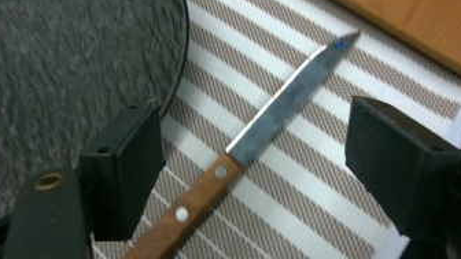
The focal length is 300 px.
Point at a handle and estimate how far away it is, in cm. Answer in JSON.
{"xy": [163, 237], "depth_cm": 15.0}
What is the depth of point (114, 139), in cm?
7.4
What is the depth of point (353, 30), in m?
0.19
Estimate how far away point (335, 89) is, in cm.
17.8
